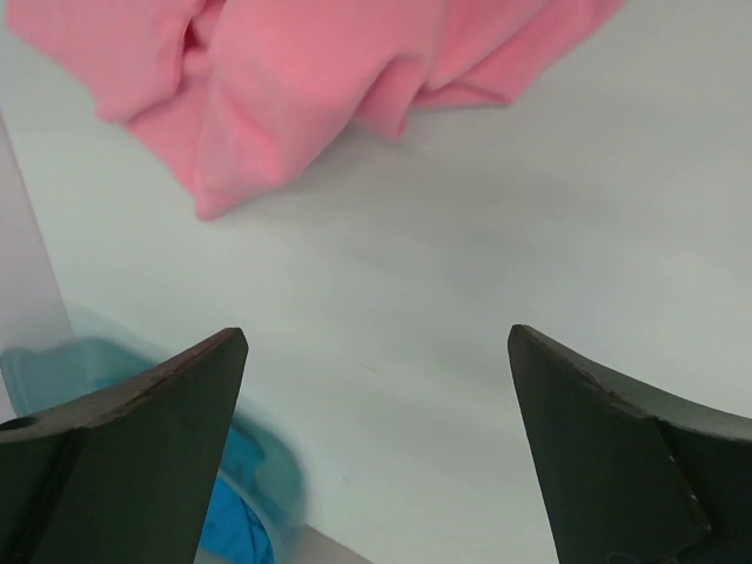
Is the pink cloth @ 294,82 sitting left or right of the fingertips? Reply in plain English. Left.
